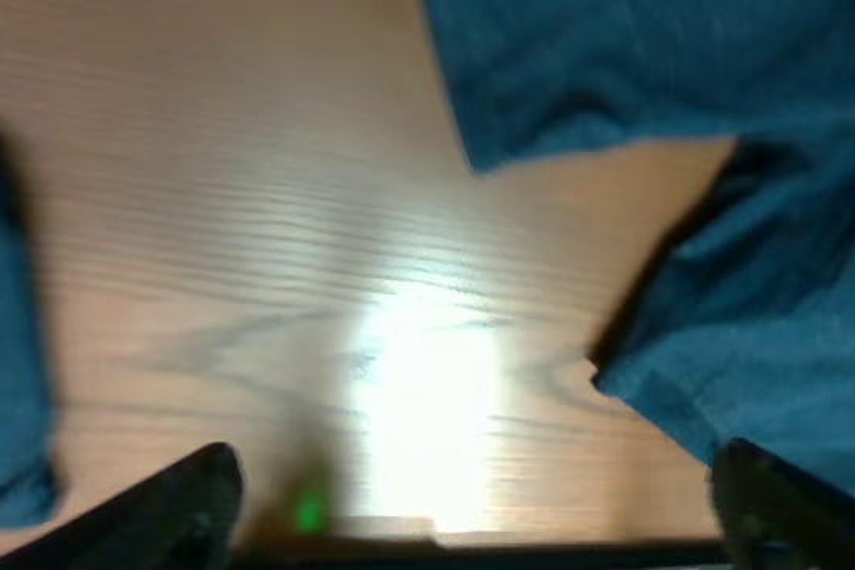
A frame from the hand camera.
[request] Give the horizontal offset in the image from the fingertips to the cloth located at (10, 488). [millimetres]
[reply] Best guess: 256 millimetres left.
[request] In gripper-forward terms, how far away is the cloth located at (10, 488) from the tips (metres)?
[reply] 0.131 metres along the approach axis.
